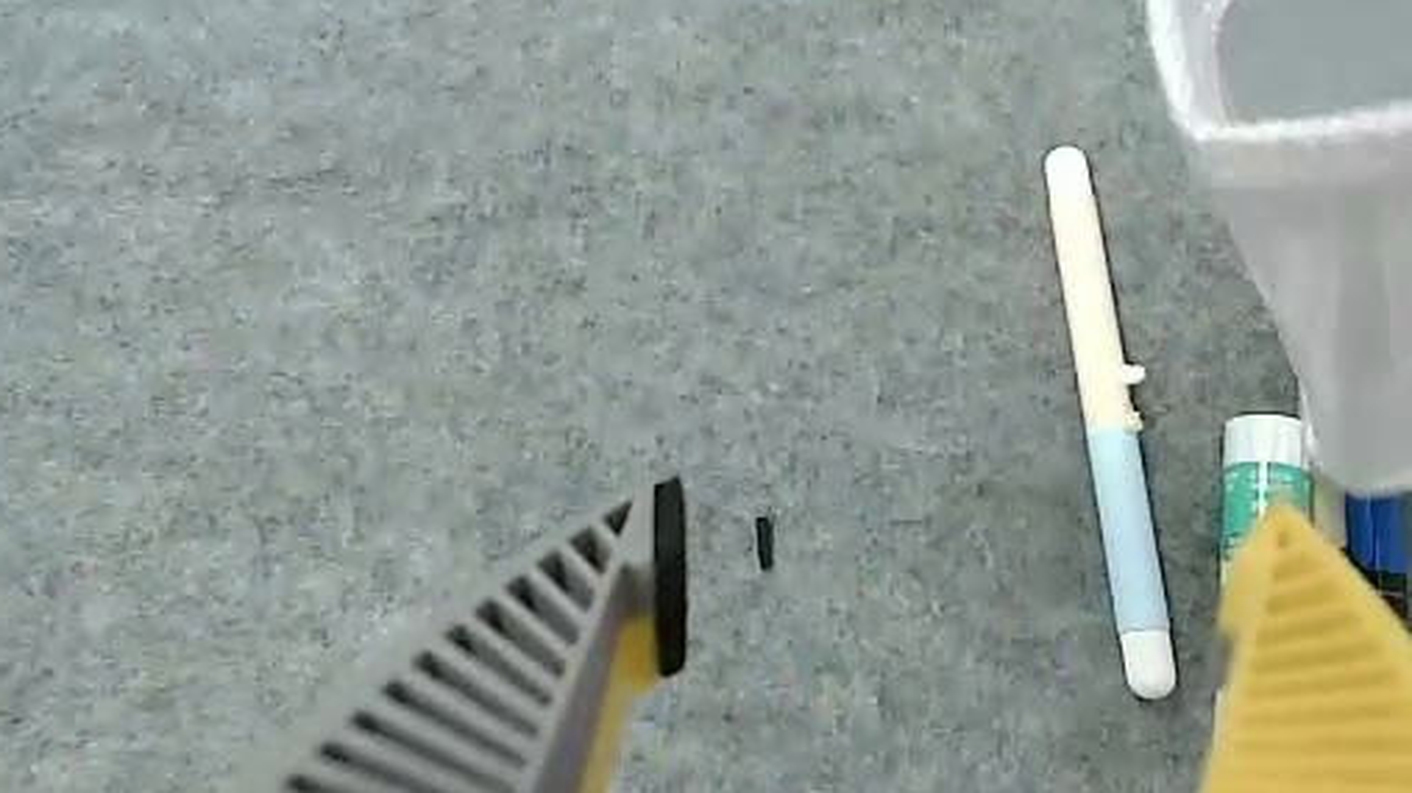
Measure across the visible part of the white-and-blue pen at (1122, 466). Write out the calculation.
Physical size ≈ 14.4 cm
Opposite edges: (1073, 149), (1159, 696)
Size in pixels = √((1159 − 1073)² + (696 − 149)²) = 554 px
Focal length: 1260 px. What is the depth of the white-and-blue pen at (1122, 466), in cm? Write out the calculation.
Depth = focal length × physical size / size in pixels = 1260 × 14.4 / 554 = 32.8 cm
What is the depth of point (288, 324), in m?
0.330
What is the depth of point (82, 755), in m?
0.294
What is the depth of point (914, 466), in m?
0.321
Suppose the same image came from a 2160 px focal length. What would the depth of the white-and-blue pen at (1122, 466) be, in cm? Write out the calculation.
Depth = focal length × physical size / size in pixels = 2160 × 14.4 / 554 = 56.1 cm
